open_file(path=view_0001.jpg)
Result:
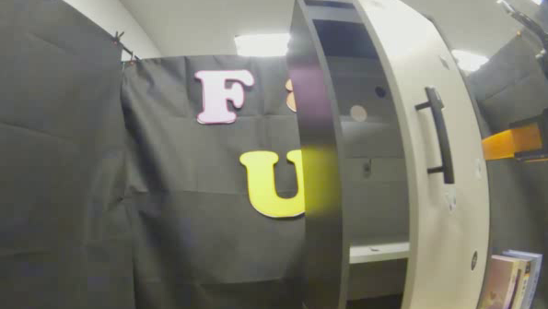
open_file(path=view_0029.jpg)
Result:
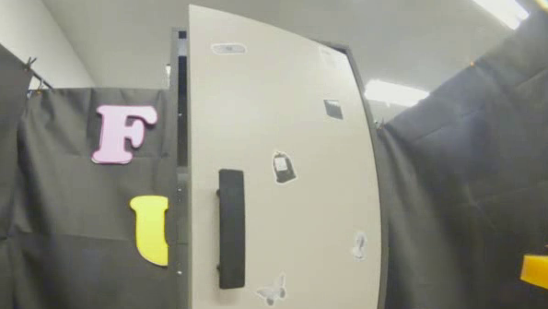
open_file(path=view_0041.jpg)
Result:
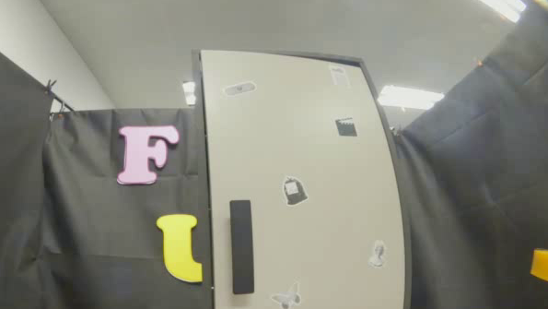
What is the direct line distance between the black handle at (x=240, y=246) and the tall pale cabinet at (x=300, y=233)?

4.8 in

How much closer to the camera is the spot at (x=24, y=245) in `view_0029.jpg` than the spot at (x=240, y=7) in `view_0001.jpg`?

82.4 in

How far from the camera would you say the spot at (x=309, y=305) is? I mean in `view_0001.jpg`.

28.7 in

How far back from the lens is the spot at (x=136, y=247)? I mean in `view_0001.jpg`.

41.5 in

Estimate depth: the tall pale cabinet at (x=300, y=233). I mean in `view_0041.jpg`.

21.2 in

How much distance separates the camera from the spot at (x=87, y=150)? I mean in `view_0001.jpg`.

37.9 in

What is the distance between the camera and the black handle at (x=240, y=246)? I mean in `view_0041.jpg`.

19.1 in

